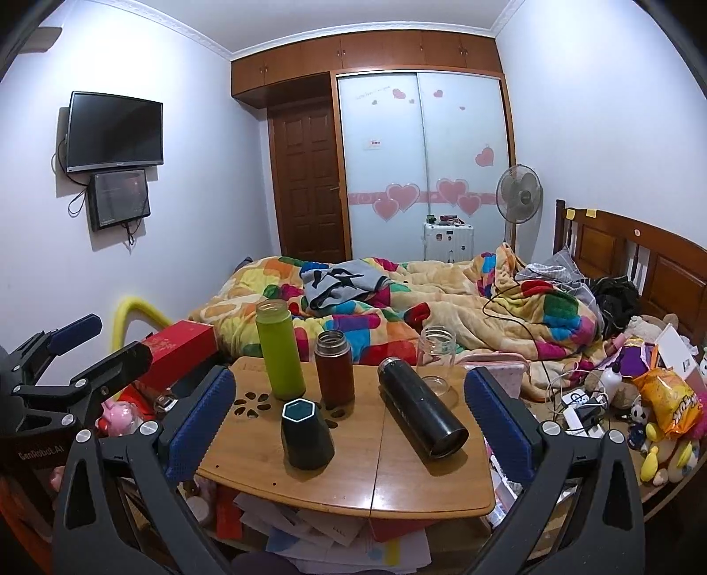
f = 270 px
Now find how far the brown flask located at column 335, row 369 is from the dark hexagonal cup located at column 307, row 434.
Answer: about 13.1cm
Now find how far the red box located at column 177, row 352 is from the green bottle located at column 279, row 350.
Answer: about 42.5cm
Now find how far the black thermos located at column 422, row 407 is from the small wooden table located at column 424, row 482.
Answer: about 11.3cm
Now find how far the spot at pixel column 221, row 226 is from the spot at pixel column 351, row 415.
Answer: about 219.8cm
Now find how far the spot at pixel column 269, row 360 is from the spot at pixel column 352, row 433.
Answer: about 18.9cm
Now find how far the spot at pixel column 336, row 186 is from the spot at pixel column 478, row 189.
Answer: about 154.7cm
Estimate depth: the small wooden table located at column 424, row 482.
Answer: about 29.1cm
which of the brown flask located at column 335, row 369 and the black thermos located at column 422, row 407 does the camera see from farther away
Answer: the brown flask
